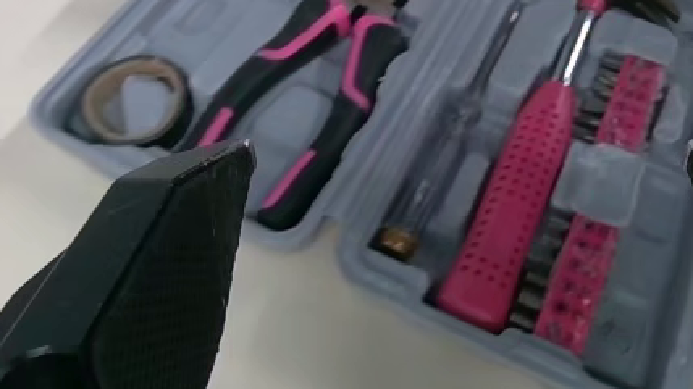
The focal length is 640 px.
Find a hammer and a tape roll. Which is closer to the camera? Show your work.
Hammer: at (475, 294), depth ≈ 20.5 cm
Tape roll: at (102, 87), depth ≈ 24.5 cm
Comparison: 20.5 < 24.5
Answer: hammer
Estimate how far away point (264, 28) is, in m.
0.265
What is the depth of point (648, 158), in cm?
24.3
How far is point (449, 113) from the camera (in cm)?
24.7
